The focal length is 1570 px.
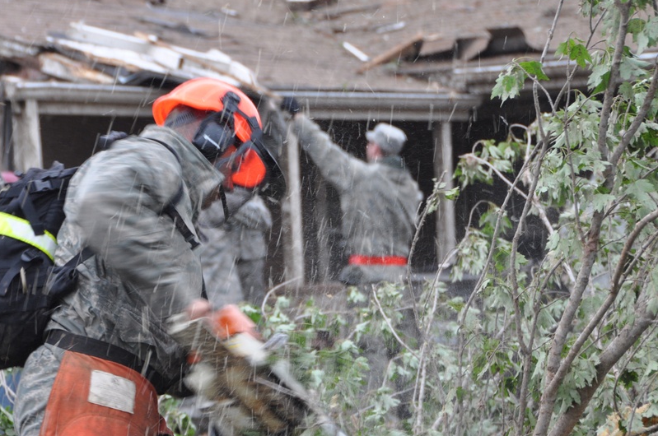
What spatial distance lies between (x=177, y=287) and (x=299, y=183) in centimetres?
1153

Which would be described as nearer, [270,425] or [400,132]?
[270,425]

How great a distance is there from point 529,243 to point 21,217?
725cm

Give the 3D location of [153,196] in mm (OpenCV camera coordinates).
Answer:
(-510, -63, 4567)

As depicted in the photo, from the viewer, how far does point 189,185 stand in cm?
506

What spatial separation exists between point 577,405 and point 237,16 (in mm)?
14176

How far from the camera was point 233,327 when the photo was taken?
14.9ft

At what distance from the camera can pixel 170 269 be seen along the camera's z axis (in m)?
4.44

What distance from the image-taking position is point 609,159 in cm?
513

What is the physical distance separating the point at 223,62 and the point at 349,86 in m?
2.09

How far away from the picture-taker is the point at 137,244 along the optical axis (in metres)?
4.38

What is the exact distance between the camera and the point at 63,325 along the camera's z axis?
187 inches

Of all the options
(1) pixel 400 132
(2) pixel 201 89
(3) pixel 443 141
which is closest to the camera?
(2) pixel 201 89

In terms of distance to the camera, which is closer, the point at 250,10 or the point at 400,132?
the point at 400,132

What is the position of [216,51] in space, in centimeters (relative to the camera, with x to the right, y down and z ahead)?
(-106, -157, 1477)

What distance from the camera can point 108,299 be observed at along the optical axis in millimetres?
4801

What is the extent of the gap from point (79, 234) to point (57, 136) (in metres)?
10.3

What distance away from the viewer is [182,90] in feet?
17.8

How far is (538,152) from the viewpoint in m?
6.04

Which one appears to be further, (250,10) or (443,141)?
(250,10)

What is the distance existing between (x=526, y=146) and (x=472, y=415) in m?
1.96

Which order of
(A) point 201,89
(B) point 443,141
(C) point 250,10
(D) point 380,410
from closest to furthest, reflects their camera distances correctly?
(A) point 201,89, (D) point 380,410, (B) point 443,141, (C) point 250,10

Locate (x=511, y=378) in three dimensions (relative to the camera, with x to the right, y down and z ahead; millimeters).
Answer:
(689, 603, 5908)
